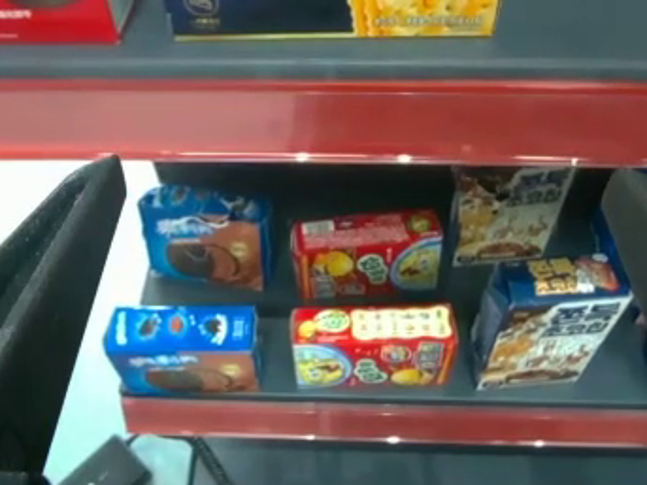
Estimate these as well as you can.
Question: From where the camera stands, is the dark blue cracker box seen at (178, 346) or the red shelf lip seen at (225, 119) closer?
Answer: The red shelf lip, it seems.

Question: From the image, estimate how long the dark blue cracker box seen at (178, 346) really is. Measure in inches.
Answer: Estimated 4.9 in.

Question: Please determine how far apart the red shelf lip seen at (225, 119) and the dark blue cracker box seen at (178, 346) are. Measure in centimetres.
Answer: Close to 28.2 cm.

